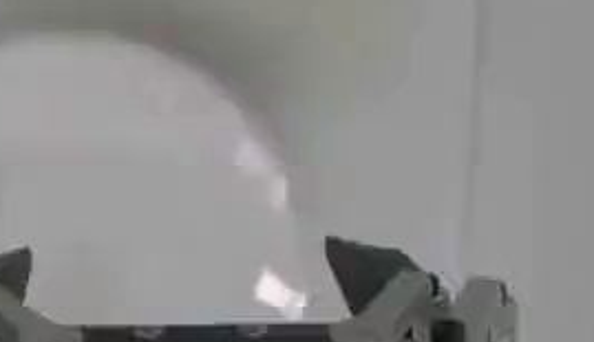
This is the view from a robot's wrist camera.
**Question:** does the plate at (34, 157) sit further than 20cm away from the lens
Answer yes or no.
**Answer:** Yes.

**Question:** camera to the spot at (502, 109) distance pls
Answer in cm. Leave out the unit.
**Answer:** 56.4

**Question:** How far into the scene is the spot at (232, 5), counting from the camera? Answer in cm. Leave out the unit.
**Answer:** 46.9

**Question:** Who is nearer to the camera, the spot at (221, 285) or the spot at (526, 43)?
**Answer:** spot at (221, 285)

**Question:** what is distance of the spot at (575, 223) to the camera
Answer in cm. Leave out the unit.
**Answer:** 51.7

